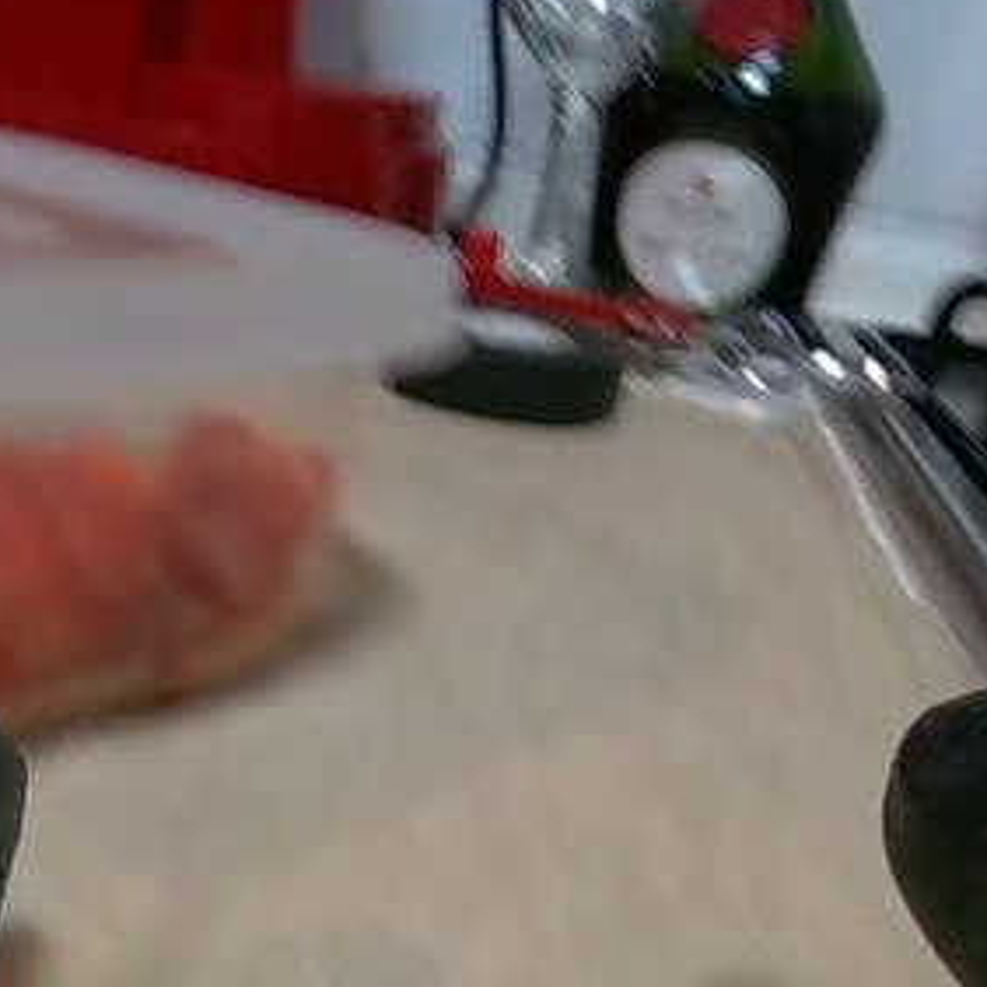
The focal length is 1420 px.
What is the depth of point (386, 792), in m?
0.170
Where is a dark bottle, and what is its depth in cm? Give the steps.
Position in the image: (736, 145)
Edges: (662, 18), (881, 120)
Size in pixels = sqrt((881 - 662)^2 + (120 - 18)^2) = 242 px
True size ≈ 8.4 cm
Depth = focal length * true size / size in pixels = 1420 * 8.4 / 242 = 49.3 cm
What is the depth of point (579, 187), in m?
0.507
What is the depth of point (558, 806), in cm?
17.3
